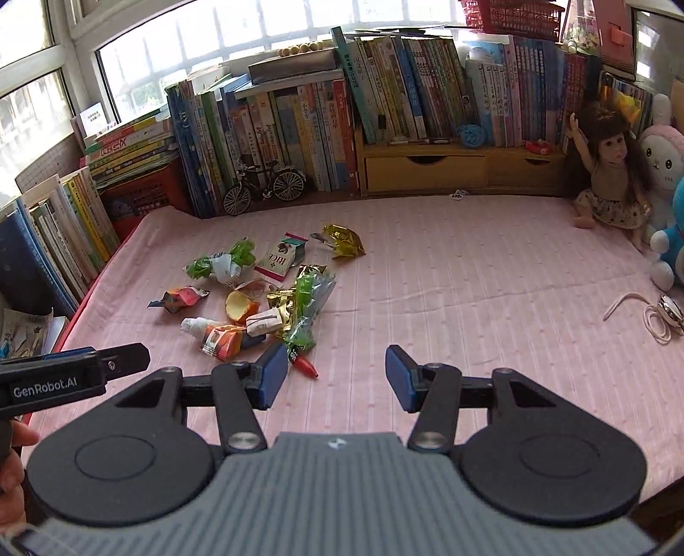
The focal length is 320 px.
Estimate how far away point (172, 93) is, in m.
0.462
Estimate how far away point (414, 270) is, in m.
0.440
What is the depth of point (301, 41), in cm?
65.0
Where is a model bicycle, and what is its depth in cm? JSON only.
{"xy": [286, 182], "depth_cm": 62.1}
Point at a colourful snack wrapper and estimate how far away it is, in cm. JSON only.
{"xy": [286, 253], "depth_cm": 47.2}
